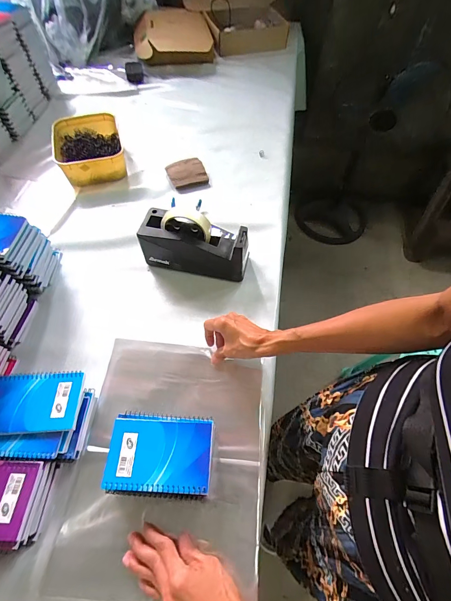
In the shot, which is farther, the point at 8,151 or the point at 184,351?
the point at 8,151

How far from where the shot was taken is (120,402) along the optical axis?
47.7 cm

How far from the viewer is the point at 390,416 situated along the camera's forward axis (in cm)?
32.0

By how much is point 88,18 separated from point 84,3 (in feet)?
0.134

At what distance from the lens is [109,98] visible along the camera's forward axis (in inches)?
40.68

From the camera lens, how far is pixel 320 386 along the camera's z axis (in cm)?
134.1

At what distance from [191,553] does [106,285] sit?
46.9 centimetres

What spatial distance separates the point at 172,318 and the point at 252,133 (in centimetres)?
67.4

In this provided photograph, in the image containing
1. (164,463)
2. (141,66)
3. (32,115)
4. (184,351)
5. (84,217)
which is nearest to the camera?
(164,463)

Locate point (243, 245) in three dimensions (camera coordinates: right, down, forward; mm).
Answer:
(31, -99, 546)

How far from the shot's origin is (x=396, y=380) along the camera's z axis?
34.6 cm

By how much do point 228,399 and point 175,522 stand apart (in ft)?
0.586

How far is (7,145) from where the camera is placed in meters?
0.864

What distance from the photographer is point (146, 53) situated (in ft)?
3.635

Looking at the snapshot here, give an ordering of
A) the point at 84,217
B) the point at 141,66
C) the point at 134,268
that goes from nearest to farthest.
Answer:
1. the point at 134,268
2. the point at 84,217
3. the point at 141,66

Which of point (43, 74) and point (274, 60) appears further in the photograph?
point (274, 60)

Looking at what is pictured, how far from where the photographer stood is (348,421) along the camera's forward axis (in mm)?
350

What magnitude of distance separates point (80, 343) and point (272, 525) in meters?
0.933

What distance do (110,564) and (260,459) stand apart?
0.225m

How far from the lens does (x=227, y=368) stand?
51.6cm

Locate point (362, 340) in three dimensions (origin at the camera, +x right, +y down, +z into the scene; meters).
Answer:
(0.176, 0.052, 0.392)

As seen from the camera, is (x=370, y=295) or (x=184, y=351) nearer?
(x=184, y=351)

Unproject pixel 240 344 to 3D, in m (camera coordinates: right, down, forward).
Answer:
(0.022, 0.065, 0.445)
